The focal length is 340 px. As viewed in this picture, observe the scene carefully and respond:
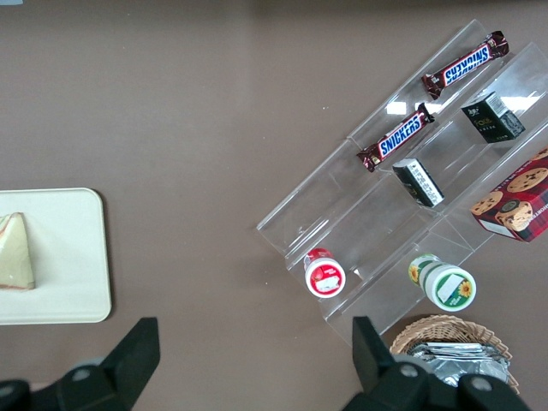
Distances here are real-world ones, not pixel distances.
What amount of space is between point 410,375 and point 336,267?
13.13 inches

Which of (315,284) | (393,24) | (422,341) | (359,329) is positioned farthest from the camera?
(422,341)

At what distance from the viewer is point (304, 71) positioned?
23.44 inches

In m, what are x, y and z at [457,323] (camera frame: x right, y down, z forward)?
(0.321, 0.216, 0.615)

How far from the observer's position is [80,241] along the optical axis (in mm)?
633

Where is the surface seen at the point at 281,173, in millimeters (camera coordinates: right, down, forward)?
(4, -53, 614)

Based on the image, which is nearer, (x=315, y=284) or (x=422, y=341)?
(x=315, y=284)

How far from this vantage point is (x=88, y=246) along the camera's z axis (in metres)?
0.634

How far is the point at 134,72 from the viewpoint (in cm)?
60.0

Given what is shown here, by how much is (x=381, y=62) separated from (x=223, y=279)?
18.90 inches

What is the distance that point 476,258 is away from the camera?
621mm

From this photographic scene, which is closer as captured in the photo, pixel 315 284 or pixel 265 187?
pixel 315 284

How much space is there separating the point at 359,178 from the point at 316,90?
0.570 ft

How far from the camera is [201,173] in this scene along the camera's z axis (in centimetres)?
61.5

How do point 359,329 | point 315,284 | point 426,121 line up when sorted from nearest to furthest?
point 359,329 → point 315,284 → point 426,121

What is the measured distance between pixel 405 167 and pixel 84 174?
0.549 metres

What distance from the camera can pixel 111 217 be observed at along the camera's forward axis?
0.627 m

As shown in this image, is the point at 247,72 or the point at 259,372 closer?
the point at 247,72

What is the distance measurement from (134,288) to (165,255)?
0.289 ft

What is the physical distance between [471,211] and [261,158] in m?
0.341

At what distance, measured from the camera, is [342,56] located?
59.2cm

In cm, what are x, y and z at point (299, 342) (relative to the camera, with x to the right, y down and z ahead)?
(3.8, 26.6, 64.7)

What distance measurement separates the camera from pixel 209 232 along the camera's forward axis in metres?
0.628
